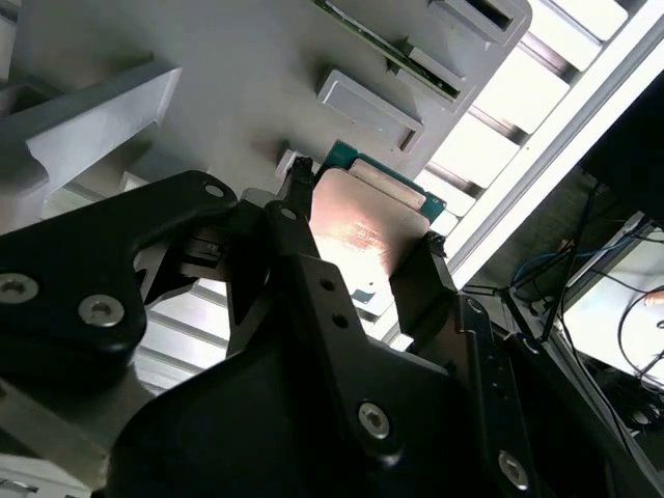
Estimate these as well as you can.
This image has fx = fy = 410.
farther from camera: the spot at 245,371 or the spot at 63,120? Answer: The spot at 63,120
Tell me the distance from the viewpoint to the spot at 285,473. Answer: Roughly 5.7 cm
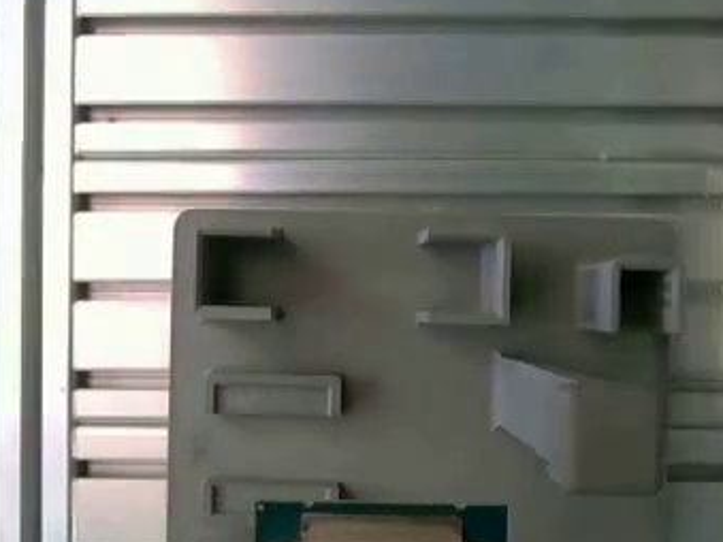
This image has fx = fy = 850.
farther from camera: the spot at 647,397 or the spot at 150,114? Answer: The spot at 150,114
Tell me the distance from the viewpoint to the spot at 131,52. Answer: Roughly 37.9 cm
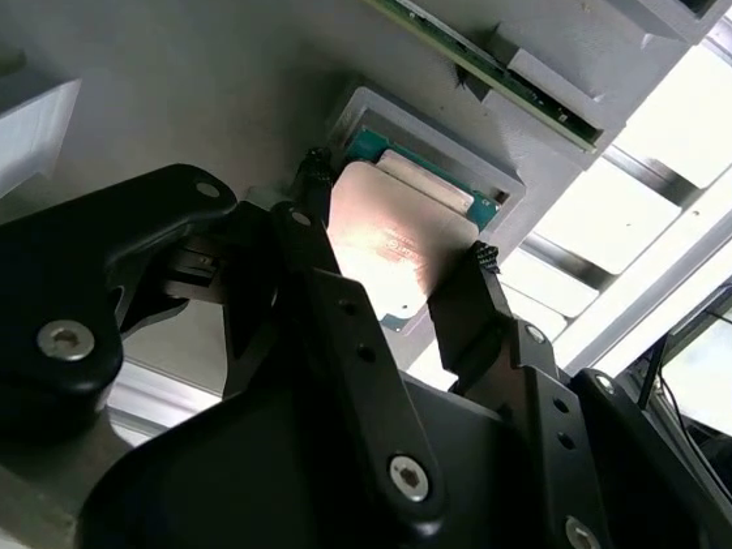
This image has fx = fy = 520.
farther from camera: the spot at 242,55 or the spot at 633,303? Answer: The spot at 633,303
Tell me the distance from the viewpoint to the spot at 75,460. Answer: Roughly 6.0 cm
